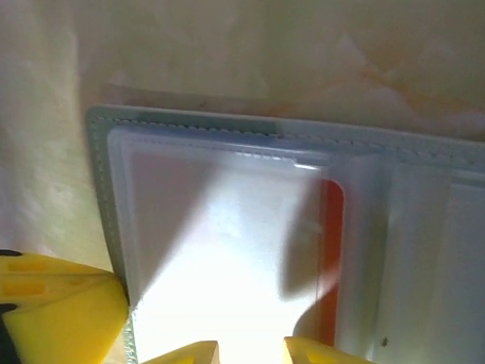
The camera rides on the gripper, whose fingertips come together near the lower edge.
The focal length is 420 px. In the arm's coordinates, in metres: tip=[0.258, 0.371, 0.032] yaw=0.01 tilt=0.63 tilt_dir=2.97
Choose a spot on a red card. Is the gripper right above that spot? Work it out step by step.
Red card: at (330, 260)
Going straight down, the gripper lands at: (275, 334)
Error right in the picture ~ 0.013 m
Error up in the picture ~ 0.025 m
Picture right, in the arm's axes = (cos(yaw), sin(yaw)) = (cos(0.01), sin(0.01)) = (1.000, 0.010)
Picture up, in the arm's axes = (-sin(yaw), cos(yaw)) = (-0.010, 1.000)
Move = error right * picture right + error up * picture up = 0.013 * (1.000, 0.010) + 0.025 * (-0.010, 1.000) = (0.013, 0.025) m
New position = tip + move = (0.258, 0.371) + (0.013, 0.025) = (0.271, 0.396) m
Distance to move = sqrt(0.013**2 + 0.025**2) = 0.028 m
Lined up (within 0.02 m)? 0.028 >= 0.02, so no
